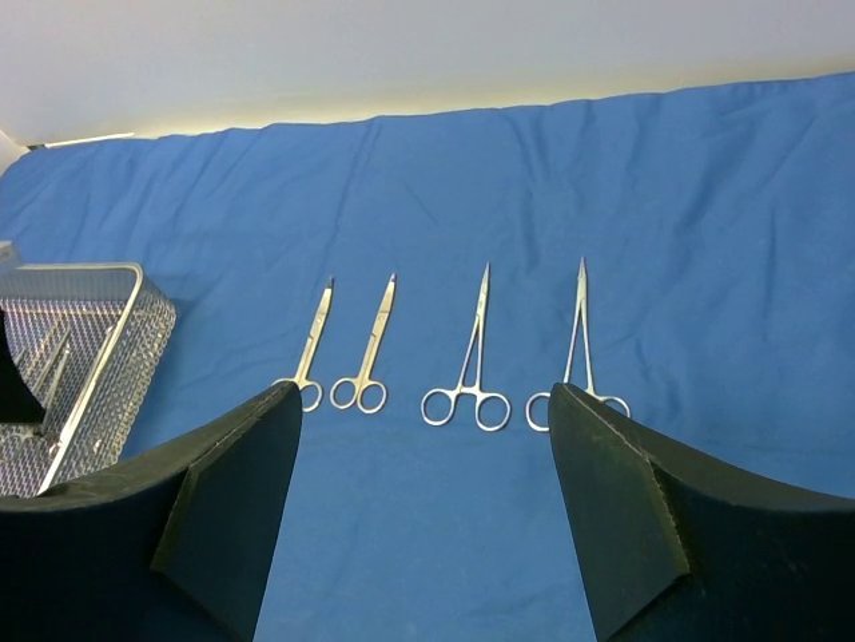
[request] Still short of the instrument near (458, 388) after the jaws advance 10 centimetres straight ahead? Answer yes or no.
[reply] Yes
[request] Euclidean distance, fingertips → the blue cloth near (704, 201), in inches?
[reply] Around 16.2 inches
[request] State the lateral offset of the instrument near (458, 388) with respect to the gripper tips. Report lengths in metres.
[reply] 0.031 metres right
